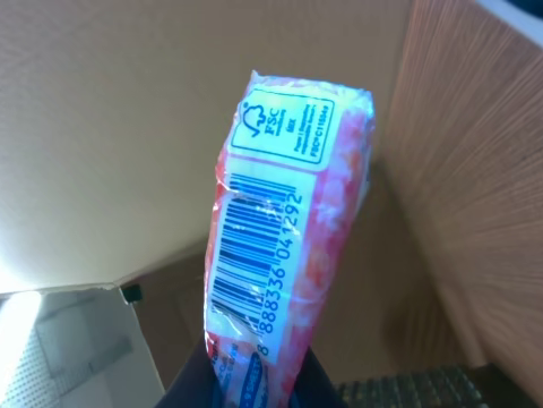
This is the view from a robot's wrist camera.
how far pixel [531, 73] from pixel [451, 176]
Give it in cm. Just the number.
19.5

how far pixel [420, 85] from pixel [65, 96]
Give it in cm. Just the number.
28.9

how far pixel [163, 347] from pixel [166, 132]
Give it in cm. Just the number.
81.3

Which sits closer to the camera, pixel [163, 347] or pixel [166, 132], in this frame?
pixel [166, 132]

In this picture, how far from the camera is pixel [420, 85] (cm)? Just the number.
33.6

i need the depth for pixel [531, 73]
Give it in cm. Just the number.
17.7

